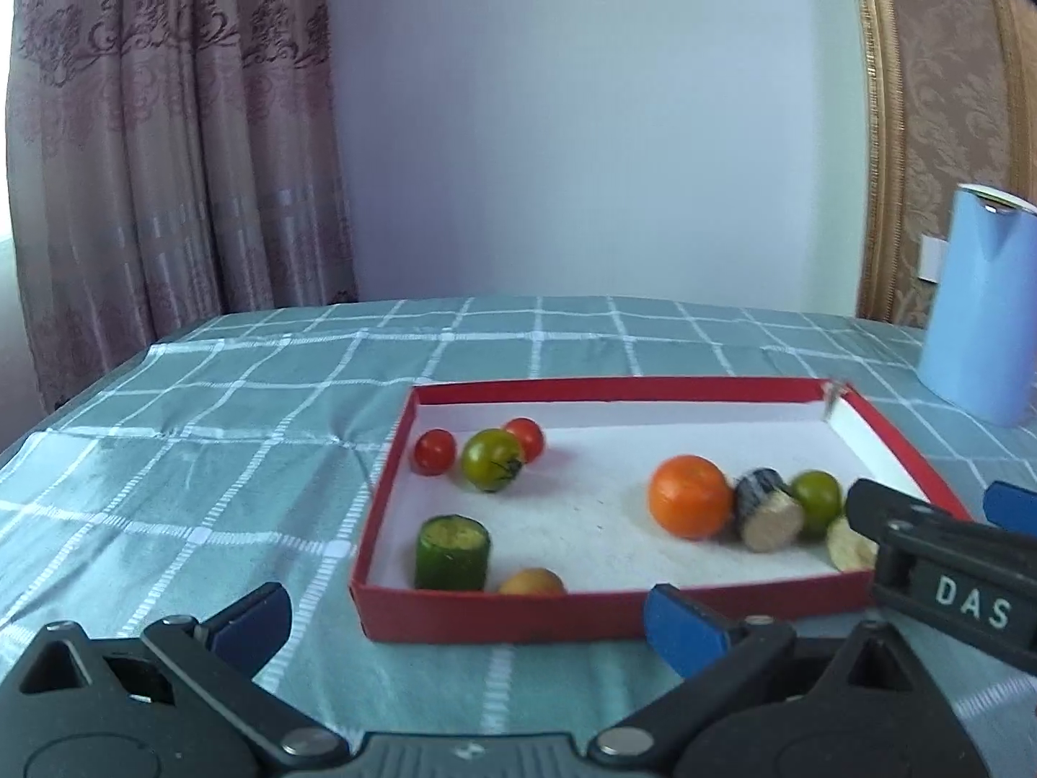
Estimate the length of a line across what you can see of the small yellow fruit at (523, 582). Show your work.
Physical size ≈ 2.4 cm
Edges: (502, 582), (562, 582)
Apparent size = 562 − 502 = 60 px
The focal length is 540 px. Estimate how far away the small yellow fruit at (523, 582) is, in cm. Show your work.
Distance from the camera = focal length × physical size ÷ apparent size = 540 × 2.4 ÷ 60 = 21.6 cm
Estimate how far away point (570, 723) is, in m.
0.18
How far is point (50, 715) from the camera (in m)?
0.05
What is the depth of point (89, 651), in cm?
7.3
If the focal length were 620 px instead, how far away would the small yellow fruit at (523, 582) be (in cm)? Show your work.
Distance from the camera = focal length × physical size ÷ apparent size = 620 × 2.4 ÷ 60 = 24.8 cm
